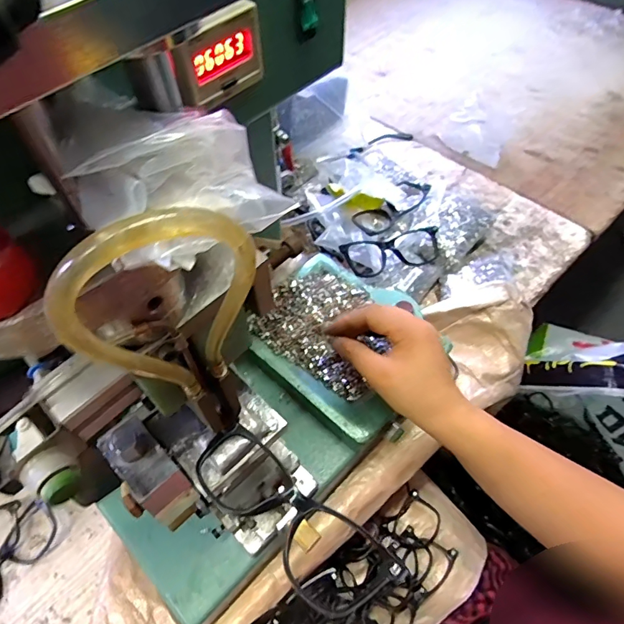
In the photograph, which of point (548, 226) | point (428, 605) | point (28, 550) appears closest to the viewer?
point (28, 550)

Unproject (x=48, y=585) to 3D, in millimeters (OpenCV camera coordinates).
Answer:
(-257, 267, 392)

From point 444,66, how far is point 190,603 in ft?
4.523

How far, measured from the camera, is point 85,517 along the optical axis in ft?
1.393

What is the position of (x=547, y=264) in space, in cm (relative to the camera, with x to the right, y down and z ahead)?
(33.6, -6.5, 65.6)

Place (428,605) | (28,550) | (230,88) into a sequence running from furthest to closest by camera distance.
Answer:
(428,605) > (28,550) > (230,88)

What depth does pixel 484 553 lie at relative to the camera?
1.670ft

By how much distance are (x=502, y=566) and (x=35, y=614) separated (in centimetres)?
49.5

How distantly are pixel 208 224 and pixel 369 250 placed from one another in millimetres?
455

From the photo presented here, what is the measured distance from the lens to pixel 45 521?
423 millimetres

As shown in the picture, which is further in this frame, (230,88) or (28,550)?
(28,550)

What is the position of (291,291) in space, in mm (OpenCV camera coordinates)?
(-24, -21, 493)

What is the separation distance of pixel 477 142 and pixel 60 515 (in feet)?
2.942

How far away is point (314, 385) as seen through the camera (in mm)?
437

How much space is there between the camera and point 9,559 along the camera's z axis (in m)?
0.402

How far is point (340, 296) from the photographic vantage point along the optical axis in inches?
19.52

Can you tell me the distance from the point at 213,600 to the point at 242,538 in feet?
0.178

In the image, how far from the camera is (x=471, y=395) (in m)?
0.503

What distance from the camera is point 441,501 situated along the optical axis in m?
0.554

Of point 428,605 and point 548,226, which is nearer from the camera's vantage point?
point 428,605

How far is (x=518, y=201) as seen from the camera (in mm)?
765

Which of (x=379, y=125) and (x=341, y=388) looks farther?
(x=379, y=125)

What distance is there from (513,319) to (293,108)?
40.7 centimetres
